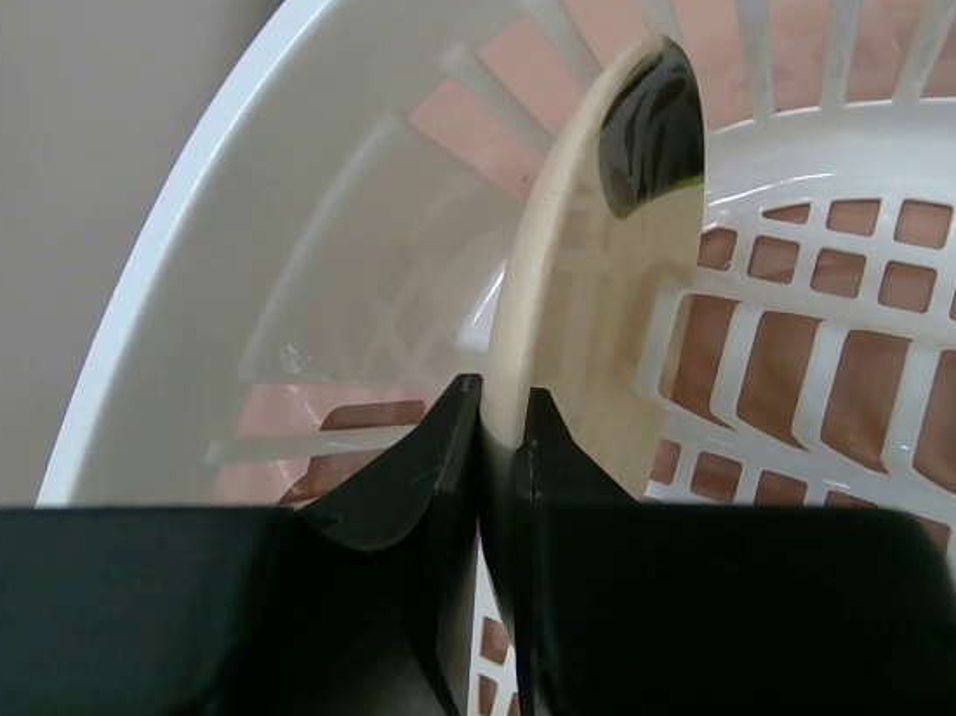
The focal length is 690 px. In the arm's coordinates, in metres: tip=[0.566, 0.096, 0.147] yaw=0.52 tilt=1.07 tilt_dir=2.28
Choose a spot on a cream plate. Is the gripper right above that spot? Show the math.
Cream plate: at (609, 263)
Going straight down, the gripper lands at: (615, 410)
Offset right in the image ≈ 0.021 m
Offset up in the image ≈ 0.031 m
Image right, in the arm's axes = (cos(yaw), sin(yaw)) = (cos(0.52), sin(0.52)) = (0.868, 0.497)
Image up, in the arm's axes = (-sin(yaw), cos(yaw)) = (-0.497, 0.868)
Move = offset right * image right + offset up * image up = 0.021 * (0.868, 0.497) + 0.031 * (-0.497, 0.868) = (0.003, 0.037) m
New position = tip + move = (0.566, 0.096) + (0.003, 0.037) = (0.569, 0.133) m
Length of the move = sqrt(0.003^2 + 0.037^2) = 0.037 m
Lined up (within 0.02 m)? 0.037 >= 0.02, so no
